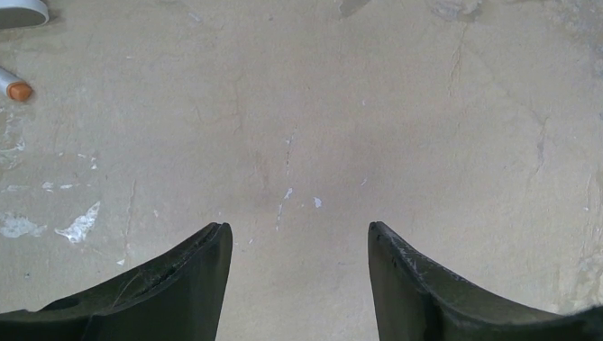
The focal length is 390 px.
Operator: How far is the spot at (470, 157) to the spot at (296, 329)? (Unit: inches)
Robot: 7.2 inches
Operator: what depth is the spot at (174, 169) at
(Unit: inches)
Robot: 10.4 inches
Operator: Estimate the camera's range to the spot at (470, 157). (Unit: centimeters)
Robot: 29.4 centimeters
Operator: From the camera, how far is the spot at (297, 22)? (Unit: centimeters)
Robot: 28.3 centimeters
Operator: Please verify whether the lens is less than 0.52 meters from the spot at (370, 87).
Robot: Yes
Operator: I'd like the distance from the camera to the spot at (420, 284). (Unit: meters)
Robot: 0.085 meters
